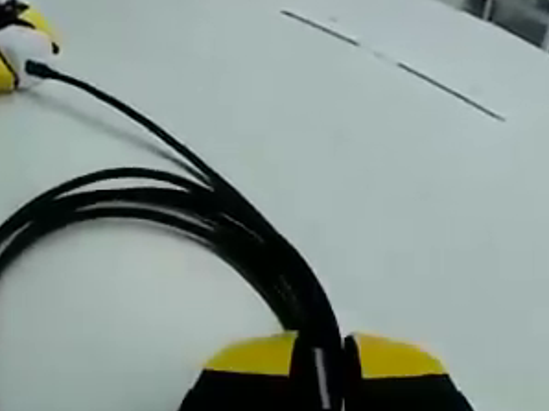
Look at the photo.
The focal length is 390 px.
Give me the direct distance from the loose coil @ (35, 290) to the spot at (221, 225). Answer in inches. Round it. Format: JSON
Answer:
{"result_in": 3}
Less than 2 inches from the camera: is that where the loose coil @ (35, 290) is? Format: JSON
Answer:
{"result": false}
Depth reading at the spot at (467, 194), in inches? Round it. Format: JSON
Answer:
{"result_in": 9}
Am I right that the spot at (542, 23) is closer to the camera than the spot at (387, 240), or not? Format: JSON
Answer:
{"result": false}
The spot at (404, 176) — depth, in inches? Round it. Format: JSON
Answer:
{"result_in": 9}
